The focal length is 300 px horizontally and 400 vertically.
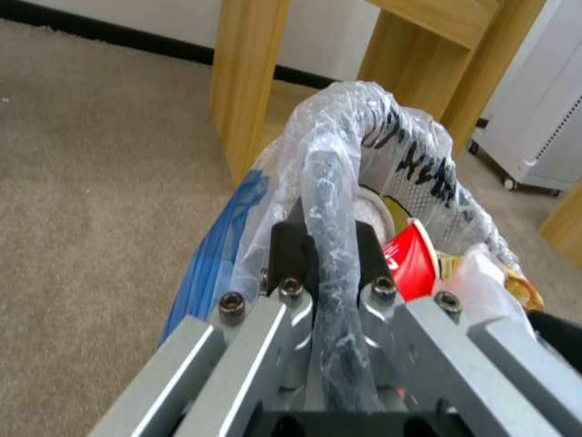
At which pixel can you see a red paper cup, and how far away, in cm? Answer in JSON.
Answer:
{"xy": [412, 261], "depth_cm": 17.9}

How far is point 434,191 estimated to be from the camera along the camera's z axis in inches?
8.04

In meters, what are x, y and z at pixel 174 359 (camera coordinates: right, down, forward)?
(-0.029, 0.026, 0.070)

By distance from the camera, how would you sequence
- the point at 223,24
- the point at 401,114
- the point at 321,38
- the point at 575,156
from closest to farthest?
the point at 401,114, the point at 223,24, the point at 321,38, the point at 575,156

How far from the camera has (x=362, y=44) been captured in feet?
4.386

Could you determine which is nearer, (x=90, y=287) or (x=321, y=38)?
(x=90, y=287)

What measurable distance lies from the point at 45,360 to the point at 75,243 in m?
0.165

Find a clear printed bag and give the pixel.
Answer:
(388,133)

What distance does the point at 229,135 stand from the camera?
2.469 feet

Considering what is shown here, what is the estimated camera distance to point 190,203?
0.641 meters

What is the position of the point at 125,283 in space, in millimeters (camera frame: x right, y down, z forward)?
(-277, 82, 481)

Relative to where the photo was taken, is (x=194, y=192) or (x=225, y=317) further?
(x=194, y=192)

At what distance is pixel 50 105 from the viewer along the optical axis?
0.678 meters

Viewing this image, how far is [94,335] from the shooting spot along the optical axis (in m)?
0.415

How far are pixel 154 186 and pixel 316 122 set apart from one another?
0.597 meters

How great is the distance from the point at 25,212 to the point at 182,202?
0.870 feet

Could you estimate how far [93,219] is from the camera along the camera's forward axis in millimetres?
532

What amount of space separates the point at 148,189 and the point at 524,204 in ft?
5.361

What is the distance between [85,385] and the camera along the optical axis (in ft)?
1.232
